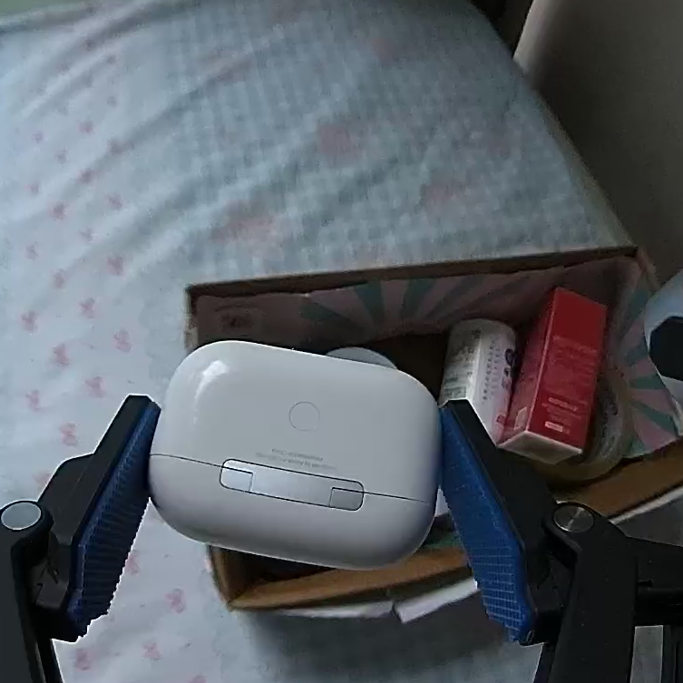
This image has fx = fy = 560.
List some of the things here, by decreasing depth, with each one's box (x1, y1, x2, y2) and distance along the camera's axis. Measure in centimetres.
1. white bottle: [439, 319, 517, 442], 35.2 cm
2. red box: [501, 287, 607, 463], 30.1 cm

